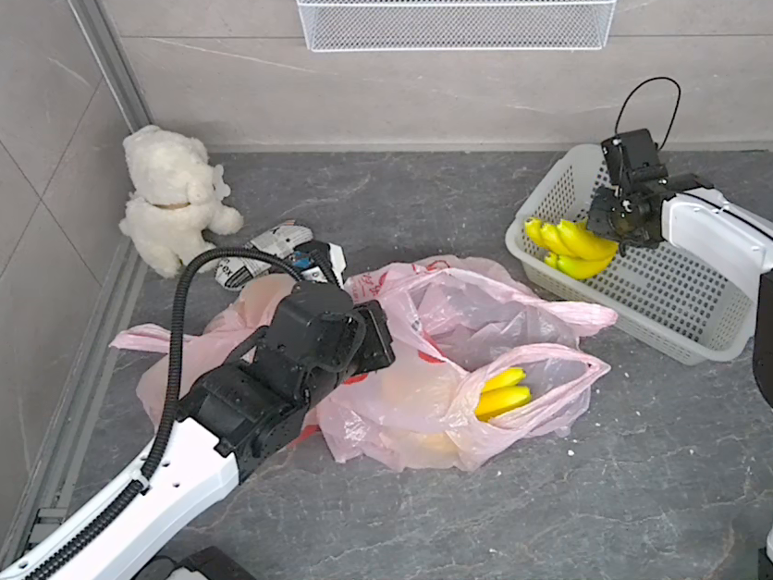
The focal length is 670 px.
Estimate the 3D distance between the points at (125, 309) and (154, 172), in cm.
25.2
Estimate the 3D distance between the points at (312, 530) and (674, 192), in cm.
58.9
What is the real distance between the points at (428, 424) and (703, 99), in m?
0.784
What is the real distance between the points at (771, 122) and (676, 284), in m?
0.424
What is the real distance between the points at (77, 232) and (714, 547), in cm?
98.7
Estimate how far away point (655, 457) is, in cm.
87.5
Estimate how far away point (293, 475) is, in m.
0.867
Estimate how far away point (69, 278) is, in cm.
101.6
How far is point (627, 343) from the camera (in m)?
0.981
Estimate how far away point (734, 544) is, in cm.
81.0
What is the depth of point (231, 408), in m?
0.539
